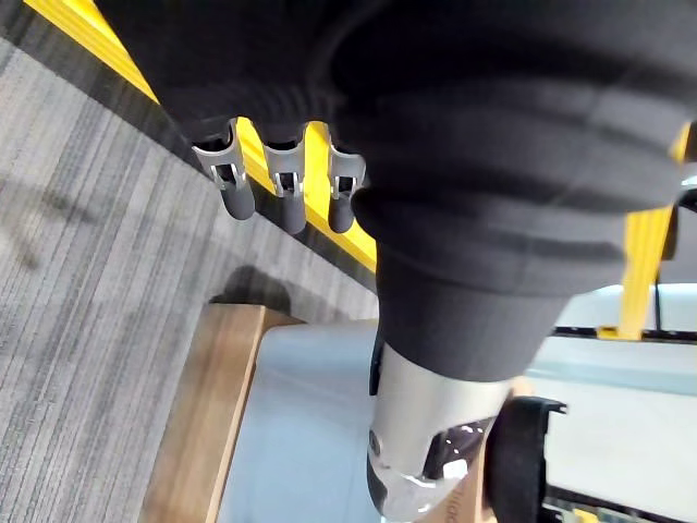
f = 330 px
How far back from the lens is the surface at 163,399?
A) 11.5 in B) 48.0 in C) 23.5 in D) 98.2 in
C
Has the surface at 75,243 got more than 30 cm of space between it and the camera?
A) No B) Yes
B
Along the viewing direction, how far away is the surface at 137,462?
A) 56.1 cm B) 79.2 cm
A
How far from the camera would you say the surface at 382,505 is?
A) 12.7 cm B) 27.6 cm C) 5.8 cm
A
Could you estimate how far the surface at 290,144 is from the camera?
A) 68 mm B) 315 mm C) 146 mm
C
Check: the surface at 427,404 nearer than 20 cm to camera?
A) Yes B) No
A
